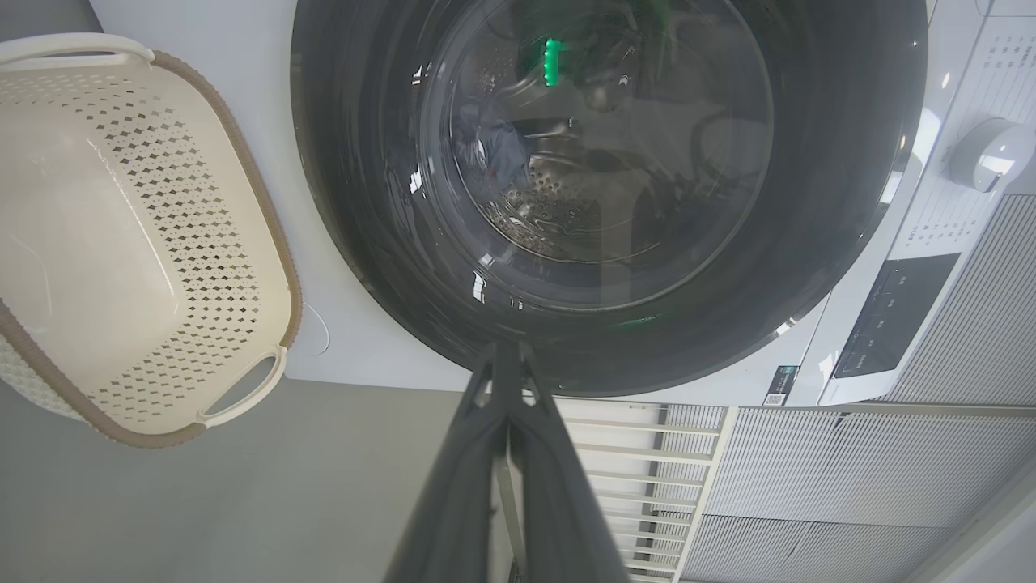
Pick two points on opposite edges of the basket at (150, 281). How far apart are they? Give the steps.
Real size ≈ 30.4 cm
Opposite edges: (150, 51), (150, 446)
Size in the image = 446 - 51 = 395 px
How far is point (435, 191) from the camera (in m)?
0.374
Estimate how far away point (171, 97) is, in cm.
32.4
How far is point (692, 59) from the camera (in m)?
0.298
